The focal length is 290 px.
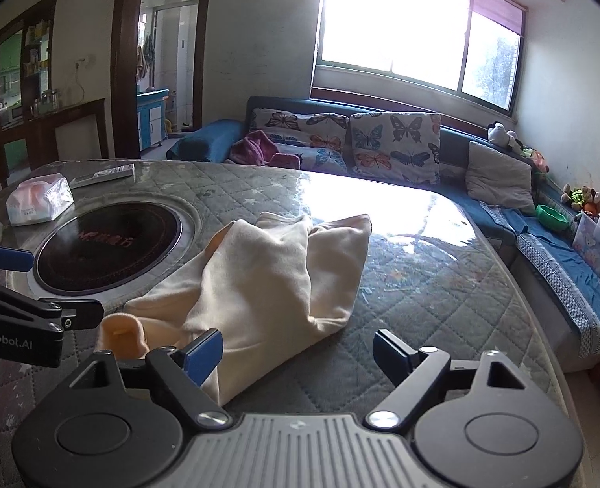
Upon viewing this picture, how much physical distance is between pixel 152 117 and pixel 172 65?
1.239 m

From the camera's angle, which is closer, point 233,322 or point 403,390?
point 403,390

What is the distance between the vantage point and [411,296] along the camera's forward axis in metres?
0.307

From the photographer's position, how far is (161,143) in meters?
3.340

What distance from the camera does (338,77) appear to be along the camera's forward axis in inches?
88.82

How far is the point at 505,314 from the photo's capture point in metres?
0.288

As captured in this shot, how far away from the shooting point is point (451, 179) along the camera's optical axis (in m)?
1.814

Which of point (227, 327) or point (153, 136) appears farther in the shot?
point (153, 136)

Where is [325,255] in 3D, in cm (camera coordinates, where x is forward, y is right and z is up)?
(29.9, 2.7, -1.2)

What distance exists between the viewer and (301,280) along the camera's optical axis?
243 millimetres

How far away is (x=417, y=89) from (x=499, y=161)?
1045 mm

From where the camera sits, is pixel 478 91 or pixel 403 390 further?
pixel 478 91

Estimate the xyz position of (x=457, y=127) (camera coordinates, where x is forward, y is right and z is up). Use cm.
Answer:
(199.2, 127.5, 96.6)

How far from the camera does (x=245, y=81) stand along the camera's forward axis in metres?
1.788

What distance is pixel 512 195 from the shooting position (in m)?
1.592

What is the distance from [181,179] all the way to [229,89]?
1.636 m

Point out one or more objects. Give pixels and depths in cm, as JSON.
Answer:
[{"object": "garment", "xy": [274, 281], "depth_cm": 23.7}]

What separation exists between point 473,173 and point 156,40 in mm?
4091
